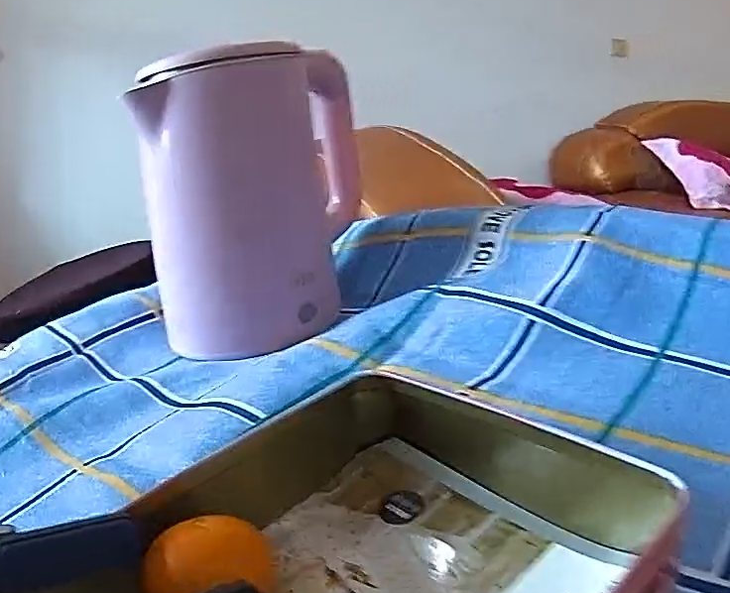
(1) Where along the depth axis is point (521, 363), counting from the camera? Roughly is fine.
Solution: 34 centimetres.
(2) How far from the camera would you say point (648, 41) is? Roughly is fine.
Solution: 247 centimetres.
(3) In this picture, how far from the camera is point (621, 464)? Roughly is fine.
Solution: 17 centimetres.
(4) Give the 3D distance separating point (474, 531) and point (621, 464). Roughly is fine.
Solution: 7 centimetres.
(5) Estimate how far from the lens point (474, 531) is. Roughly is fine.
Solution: 21 centimetres.
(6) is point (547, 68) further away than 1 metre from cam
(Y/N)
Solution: Y.
